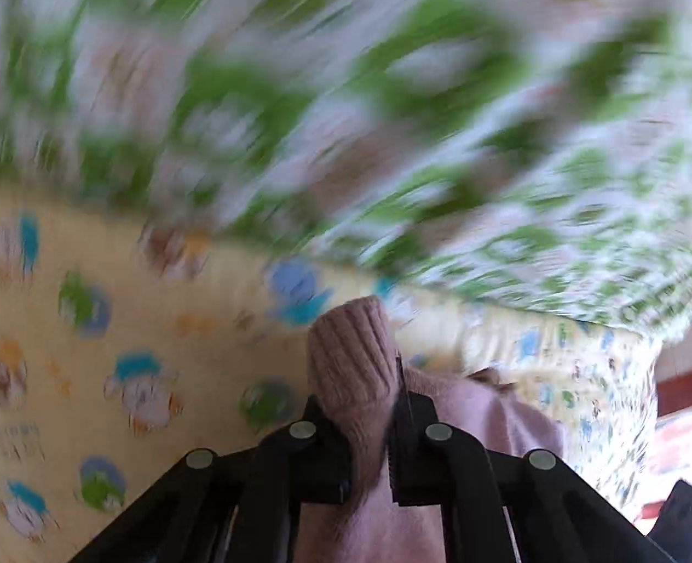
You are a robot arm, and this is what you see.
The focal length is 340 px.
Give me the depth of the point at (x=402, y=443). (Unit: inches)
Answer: approximately 3 in
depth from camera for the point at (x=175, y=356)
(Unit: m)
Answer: approximately 0.13 m
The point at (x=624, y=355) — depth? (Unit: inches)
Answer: approximately 16 in
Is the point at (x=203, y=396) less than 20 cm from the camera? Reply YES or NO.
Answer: YES
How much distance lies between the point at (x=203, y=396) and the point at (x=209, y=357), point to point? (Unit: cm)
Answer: approximately 2 cm
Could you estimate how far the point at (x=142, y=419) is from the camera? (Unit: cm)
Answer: approximately 12 cm
